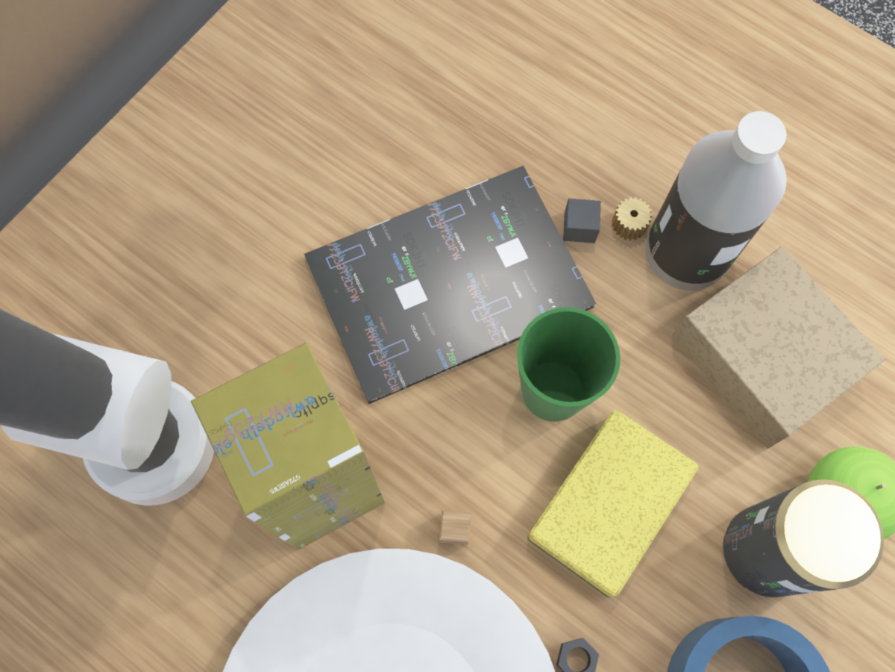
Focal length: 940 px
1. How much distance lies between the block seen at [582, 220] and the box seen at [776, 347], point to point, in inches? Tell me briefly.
Roughly 6.9 in in a straight line.
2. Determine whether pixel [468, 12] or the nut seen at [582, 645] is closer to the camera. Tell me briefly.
Going with the nut seen at [582, 645].
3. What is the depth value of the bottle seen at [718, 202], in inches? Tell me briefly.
24.4 in from the camera.
